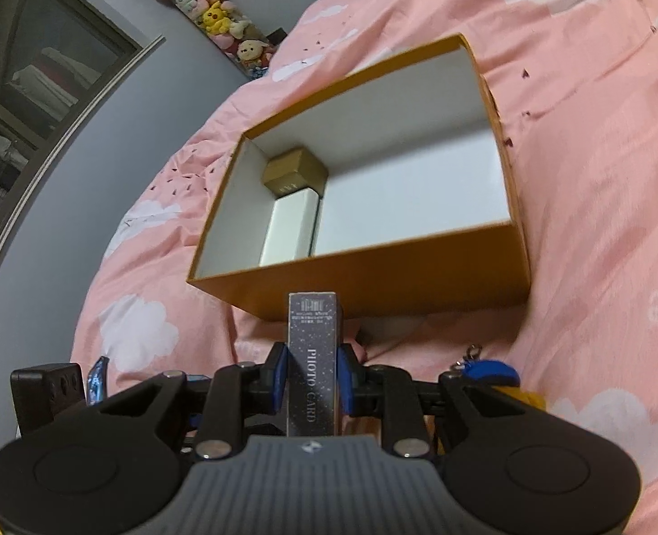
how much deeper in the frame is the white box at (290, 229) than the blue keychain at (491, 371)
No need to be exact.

Depth difference is 0.22 m.

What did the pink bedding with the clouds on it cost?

Can't tell from a photo.

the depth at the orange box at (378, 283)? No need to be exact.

It's roughly 0.25 m from the lens.

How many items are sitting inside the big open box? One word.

Two

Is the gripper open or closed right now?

It's closed on a slim grey box, with the jaws held apart by its width.

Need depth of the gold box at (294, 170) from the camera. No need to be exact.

Roughly 0.39 m from the viewpoint.

